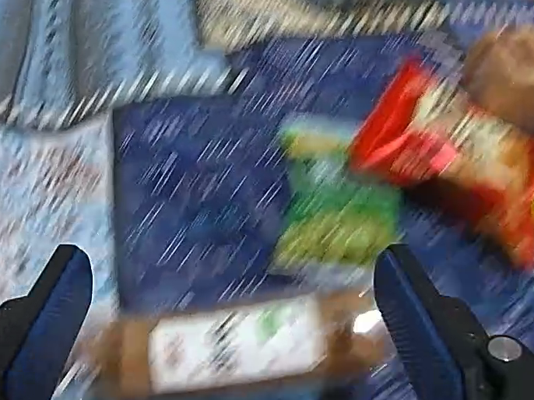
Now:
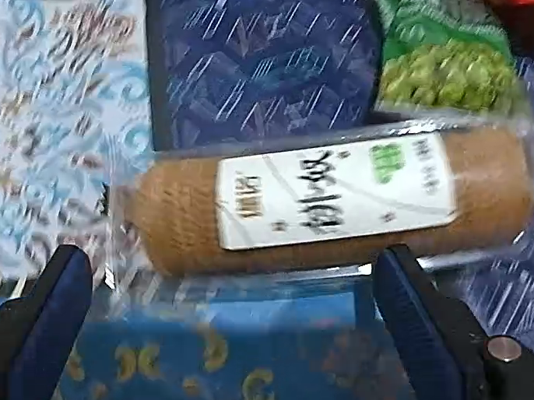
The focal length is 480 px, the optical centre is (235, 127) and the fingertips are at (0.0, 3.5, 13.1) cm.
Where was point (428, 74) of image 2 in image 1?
[321, 236]
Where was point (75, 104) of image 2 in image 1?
[54, 238]
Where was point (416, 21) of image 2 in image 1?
[317, 193]
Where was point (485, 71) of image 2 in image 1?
[366, 236]
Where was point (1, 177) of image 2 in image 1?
out of view
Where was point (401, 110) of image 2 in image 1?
[295, 267]
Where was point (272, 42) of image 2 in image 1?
[206, 199]
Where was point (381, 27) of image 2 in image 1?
[289, 195]
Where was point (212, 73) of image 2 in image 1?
[160, 221]
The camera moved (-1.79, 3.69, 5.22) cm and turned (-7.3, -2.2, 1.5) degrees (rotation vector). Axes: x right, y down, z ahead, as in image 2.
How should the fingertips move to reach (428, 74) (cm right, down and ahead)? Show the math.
Match in image 1: (321, 236)
Lens distortion: too large to triangulate
Depth by eye ~ 14.0 cm
Right of the camera ~ 6.0 cm
Down from the camera ~ -1.7 cm
From the fingertips = (right, down, depth) - fingertips = (6.0, -1.7, 14.0) - (0.0, 3.5, 13.1) = (6.0, -5.2, 0.9) cm
Between the fingers? no
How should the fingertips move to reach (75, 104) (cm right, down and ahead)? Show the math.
Match in image 1: (54, 238)
Lens distortion: too large to triangulate
Depth by eye ~ 17.8 cm
Right of the camera ~ -6.2 cm
Down from the camera ~ -0.9 cm
From the fingertips = (right, down, depth) - fingertips = (-6.2, -0.9, 17.8) - (0.0, 3.5, 13.1) = (-6.2, -4.4, 4.7) cm
Between the fingers? no
